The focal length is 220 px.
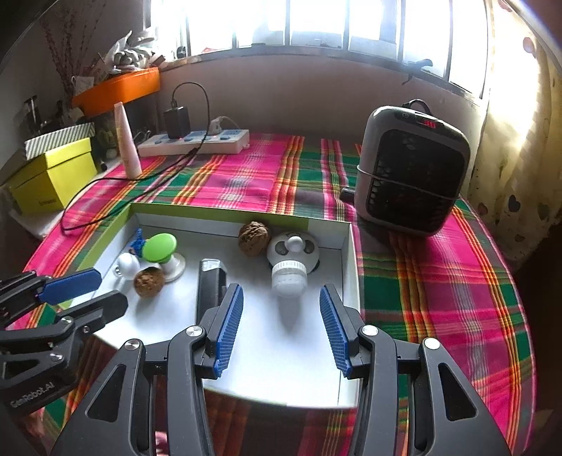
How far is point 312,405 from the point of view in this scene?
0.352ft

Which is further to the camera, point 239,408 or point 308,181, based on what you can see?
point 308,181

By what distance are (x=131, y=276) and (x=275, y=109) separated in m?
0.486

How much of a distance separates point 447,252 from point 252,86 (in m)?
0.534

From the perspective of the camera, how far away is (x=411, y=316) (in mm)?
151

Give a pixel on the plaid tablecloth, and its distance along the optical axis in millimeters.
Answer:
[438,280], 175 millimeters

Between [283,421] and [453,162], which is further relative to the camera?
[453,162]

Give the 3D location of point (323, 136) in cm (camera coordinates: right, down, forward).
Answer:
(11.0, -24.7, 49.2)

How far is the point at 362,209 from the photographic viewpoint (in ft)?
0.725

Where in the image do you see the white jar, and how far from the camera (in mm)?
(288,276), 153 mm

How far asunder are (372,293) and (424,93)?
516 mm

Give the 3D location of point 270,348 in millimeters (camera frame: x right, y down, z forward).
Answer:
(-6, 80, 138)

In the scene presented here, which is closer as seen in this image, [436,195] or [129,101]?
[436,195]

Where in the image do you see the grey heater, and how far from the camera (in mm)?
[410,175], 172 mm

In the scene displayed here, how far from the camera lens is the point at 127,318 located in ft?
0.472

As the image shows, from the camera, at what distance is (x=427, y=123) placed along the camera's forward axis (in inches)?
5.65

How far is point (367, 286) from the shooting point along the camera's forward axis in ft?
0.579

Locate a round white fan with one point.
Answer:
[293,246]

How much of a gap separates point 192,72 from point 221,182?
1.388ft

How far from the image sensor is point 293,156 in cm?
36.3

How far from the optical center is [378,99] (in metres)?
0.399
